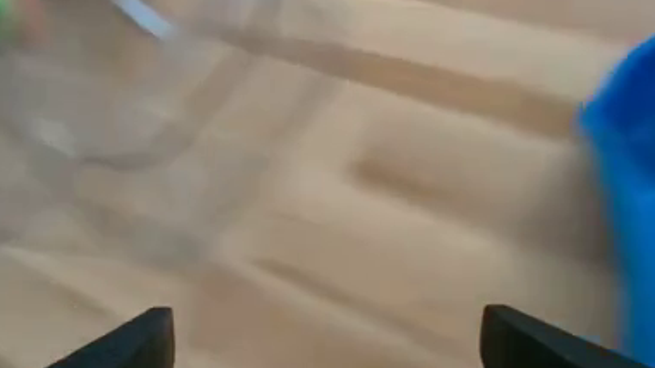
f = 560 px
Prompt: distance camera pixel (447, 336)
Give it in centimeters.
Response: Maybe 21.4 cm.

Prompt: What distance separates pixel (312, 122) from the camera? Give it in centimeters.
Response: Around 25.5 cm.

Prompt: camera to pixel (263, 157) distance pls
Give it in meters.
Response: 0.255 m or so.

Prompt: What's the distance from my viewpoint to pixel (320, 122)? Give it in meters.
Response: 0.254 m from the camera.

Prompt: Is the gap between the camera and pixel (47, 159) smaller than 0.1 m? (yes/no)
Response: No

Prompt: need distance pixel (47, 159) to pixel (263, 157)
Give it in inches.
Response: It comes to 4.8 in.

